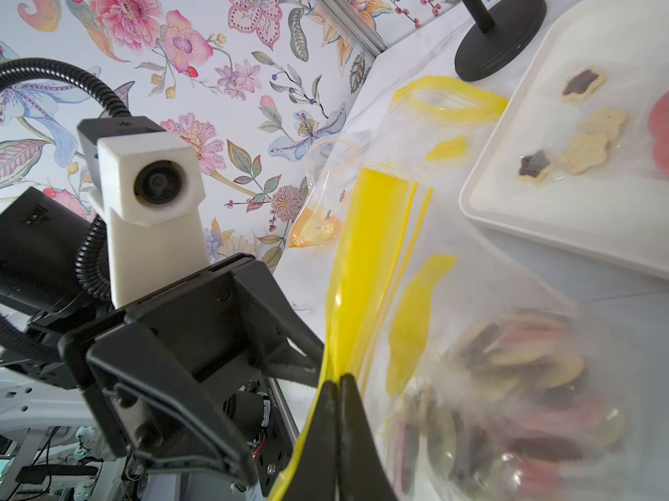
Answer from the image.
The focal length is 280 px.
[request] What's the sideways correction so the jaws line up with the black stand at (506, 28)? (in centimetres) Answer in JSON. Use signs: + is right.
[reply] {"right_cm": 21.2}
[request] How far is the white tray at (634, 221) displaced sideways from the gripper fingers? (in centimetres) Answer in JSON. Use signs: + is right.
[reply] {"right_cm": 20.1}
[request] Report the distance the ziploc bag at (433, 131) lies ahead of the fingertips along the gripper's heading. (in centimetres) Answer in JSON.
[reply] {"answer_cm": 37.1}
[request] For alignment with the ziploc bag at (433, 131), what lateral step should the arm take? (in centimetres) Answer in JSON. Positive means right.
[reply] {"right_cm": 14.2}
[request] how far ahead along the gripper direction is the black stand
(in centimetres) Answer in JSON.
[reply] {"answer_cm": 36.2}
